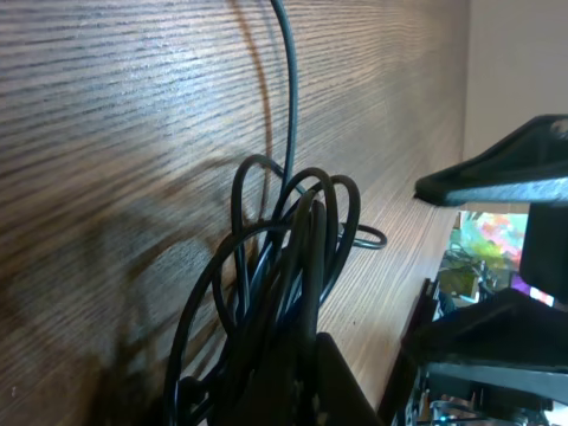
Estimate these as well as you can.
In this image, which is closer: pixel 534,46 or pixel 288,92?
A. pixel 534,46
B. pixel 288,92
B. pixel 288,92
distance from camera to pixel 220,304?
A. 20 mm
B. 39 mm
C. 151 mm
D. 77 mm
C. 151 mm
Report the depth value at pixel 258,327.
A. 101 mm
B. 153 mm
A. 101 mm
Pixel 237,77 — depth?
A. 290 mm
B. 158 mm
B. 158 mm
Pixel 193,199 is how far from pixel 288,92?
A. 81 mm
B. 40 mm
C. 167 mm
A. 81 mm
